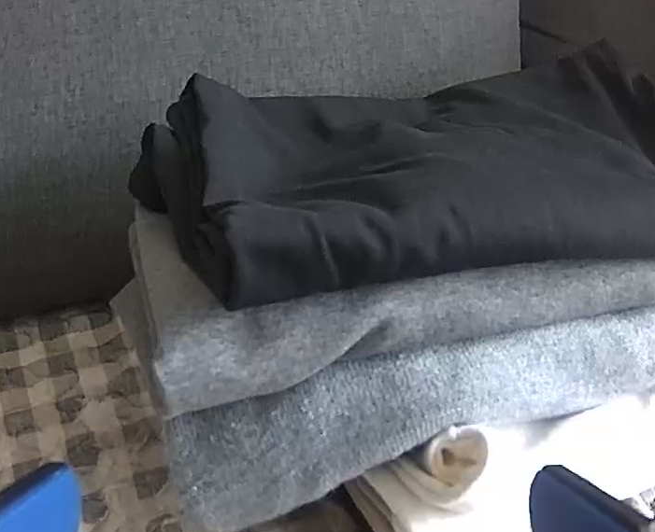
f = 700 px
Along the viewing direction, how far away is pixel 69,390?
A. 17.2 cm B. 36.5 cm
B. 36.5 cm
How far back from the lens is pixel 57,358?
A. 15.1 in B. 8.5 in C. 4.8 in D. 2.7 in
A. 15.1 in
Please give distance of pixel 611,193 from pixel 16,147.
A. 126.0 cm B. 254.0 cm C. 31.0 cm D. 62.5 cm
C. 31.0 cm
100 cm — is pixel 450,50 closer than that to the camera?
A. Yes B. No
A. Yes
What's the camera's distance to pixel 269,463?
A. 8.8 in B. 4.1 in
A. 8.8 in
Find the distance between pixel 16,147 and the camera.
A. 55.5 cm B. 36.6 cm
B. 36.6 cm
